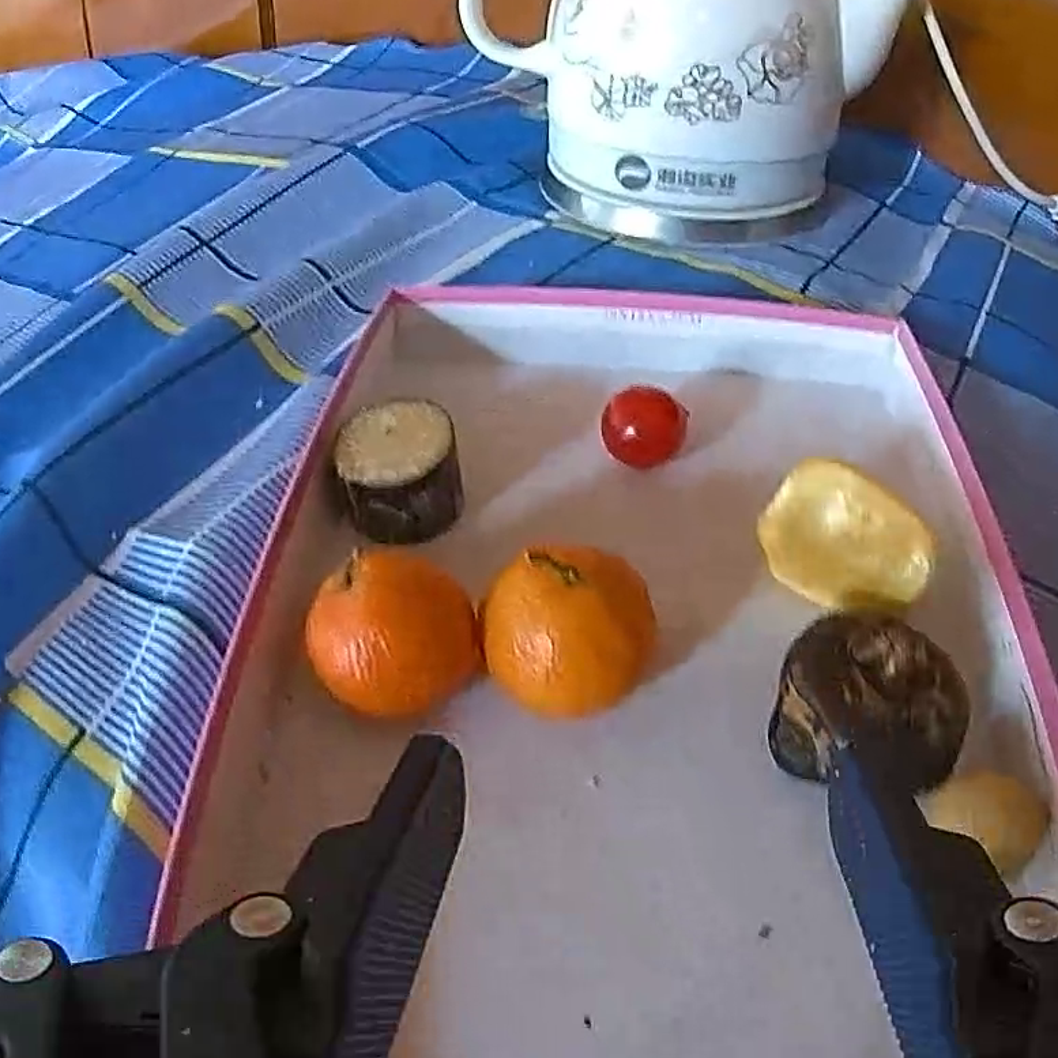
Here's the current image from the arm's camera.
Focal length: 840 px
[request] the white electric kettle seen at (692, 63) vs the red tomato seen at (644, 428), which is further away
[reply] The white electric kettle, it's more distant.
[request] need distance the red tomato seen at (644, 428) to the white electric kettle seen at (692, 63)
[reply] 0.190 metres
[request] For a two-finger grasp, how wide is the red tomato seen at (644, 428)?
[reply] I'd say 0.027 metres.
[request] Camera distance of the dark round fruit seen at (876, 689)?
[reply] Somewhere near 0.180 metres.
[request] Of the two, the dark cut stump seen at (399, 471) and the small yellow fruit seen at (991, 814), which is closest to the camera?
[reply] The small yellow fruit is the nearer one.
